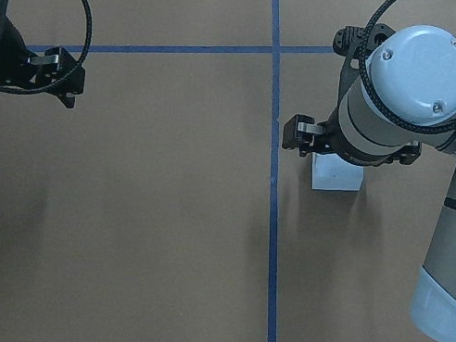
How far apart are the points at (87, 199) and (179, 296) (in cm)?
17.1
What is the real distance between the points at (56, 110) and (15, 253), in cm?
19.0
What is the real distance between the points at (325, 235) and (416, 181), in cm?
13.9
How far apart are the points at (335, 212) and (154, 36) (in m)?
0.351
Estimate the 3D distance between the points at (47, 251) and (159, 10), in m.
0.361
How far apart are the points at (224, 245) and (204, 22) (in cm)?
31.6
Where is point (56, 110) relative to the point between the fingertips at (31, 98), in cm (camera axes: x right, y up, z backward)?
-1.4, -1.1, -11.9
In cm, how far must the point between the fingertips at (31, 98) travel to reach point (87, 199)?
15.3
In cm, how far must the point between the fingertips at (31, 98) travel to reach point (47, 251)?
19.3
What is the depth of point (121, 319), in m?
0.769
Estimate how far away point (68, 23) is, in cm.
90.9
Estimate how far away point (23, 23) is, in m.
0.905
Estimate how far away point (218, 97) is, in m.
0.873
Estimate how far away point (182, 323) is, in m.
0.767
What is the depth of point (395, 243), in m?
0.805
